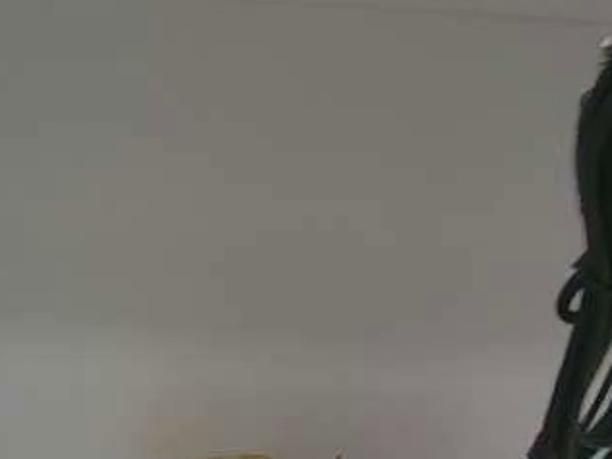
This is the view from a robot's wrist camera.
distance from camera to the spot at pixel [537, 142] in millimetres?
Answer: Roughly 431mm
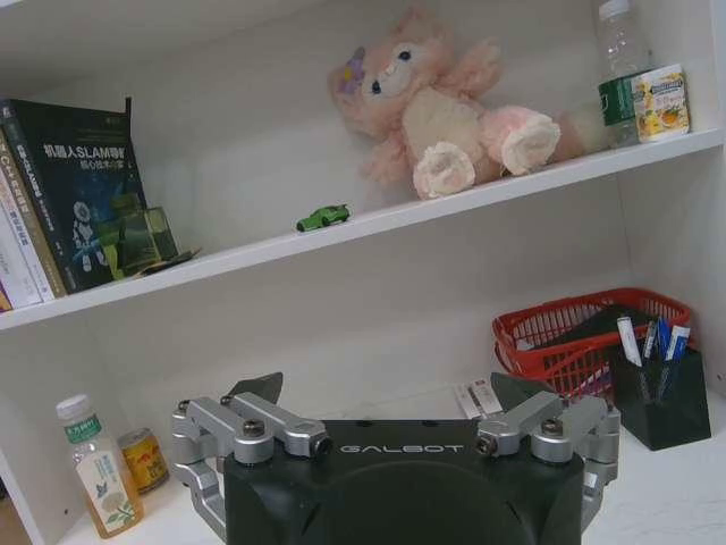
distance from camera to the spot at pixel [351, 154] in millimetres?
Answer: Roughly 725mm
